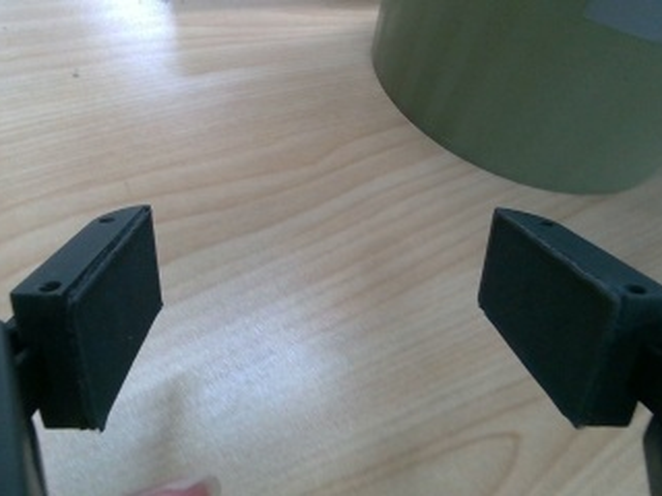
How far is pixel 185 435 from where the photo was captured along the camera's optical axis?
12.2 centimetres

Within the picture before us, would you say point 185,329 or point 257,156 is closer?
point 185,329

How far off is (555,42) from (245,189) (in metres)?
0.119

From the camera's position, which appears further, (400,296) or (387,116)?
(387,116)

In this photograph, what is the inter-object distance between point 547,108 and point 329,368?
125 mm

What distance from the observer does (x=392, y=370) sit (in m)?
0.145

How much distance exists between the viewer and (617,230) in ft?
0.661

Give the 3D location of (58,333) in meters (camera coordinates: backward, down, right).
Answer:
(-0.065, 0.013, -0.042)

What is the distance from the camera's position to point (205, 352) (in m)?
0.136

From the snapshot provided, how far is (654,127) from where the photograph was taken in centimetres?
17.5

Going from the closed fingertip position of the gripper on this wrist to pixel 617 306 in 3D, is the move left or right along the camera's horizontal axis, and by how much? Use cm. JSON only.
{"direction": "right", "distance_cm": 4.9}

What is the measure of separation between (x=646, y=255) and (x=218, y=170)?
0.181 meters

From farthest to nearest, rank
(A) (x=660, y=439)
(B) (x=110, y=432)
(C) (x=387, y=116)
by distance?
1. (C) (x=387, y=116)
2. (B) (x=110, y=432)
3. (A) (x=660, y=439)

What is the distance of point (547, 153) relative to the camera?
18.9cm

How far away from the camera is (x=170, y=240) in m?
0.155

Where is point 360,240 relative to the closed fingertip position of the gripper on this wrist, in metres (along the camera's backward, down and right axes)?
(-0.064, 0.002, 0.015)

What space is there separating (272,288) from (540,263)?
0.088 meters

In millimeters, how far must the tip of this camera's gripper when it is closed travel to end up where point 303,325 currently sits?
50

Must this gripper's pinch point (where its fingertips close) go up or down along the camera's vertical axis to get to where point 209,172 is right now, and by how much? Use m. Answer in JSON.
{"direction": "up", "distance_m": 0.026}

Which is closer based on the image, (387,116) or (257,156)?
(257,156)

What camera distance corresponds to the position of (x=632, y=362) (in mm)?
77

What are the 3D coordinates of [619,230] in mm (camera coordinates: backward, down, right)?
(-202, -8, 123)

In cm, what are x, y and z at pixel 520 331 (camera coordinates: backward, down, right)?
(-9.8, 1.8, 4.0)

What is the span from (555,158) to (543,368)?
12.7 centimetres

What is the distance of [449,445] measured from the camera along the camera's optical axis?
135 mm

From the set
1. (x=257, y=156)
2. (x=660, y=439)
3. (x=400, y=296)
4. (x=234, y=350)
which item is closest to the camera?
(x=660, y=439)

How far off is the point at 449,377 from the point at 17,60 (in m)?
0.224
